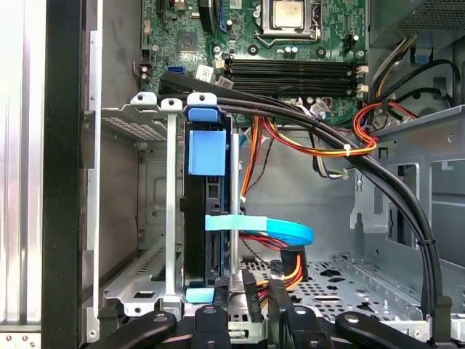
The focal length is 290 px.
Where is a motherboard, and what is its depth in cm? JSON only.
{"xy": [281, 49], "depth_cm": 31.4}
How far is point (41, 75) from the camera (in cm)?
32.3
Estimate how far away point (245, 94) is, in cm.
24.4
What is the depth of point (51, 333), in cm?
14.8
